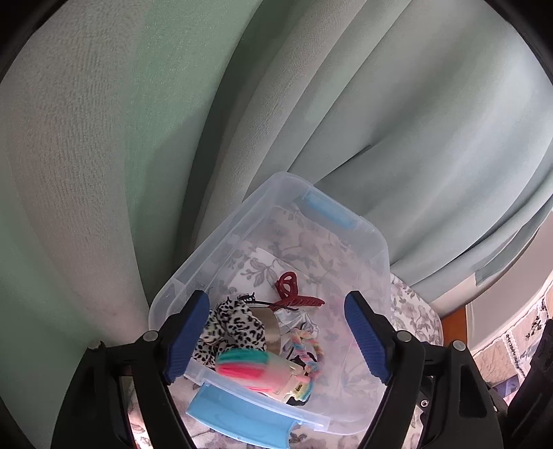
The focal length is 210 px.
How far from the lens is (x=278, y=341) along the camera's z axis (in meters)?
0.224

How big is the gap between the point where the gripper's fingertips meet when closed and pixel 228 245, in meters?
0.101

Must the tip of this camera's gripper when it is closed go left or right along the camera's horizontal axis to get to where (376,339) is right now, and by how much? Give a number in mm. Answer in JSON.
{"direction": "right", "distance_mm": 41}

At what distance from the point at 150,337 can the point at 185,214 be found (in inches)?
11.97

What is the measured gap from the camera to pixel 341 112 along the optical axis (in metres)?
0.296

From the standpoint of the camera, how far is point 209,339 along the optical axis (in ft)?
0.602

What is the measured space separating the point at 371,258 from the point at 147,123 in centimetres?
34.3

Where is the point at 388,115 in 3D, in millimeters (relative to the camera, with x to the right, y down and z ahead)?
(205, -221, 299)

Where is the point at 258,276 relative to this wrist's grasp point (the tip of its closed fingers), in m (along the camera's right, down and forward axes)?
(-0.030, 0.035, 0.246)

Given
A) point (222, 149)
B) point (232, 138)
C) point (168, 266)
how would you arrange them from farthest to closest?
point (168, 266) → point (222, 149) → point (232, 138)

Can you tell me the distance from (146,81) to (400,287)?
0.677 meters

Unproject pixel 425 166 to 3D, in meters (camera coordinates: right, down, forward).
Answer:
(0.282, -0.133, 0.309)

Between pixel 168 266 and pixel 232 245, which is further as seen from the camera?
pixel 168 266

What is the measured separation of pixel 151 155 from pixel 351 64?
28.2 centimetres

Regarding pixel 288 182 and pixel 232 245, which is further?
pixel 288 182

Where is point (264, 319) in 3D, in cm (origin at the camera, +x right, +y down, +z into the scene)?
(-1.3, 9.6, 23.7)

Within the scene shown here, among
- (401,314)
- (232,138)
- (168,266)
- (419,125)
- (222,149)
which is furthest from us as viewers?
(401,314)

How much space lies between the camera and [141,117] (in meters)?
0.147

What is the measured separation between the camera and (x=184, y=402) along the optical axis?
0.189 m

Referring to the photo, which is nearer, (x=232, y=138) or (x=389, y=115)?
(x=232, y=138)

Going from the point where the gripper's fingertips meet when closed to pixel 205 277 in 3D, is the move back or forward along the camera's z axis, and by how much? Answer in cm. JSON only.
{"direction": "forward", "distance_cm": 5.5}

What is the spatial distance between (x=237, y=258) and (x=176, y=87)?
0.972 feet

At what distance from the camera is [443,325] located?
49.2cm

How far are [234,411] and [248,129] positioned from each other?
0.253m

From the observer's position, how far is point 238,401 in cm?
12.6

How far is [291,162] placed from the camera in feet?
1.125

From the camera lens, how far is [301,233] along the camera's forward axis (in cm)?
38.5
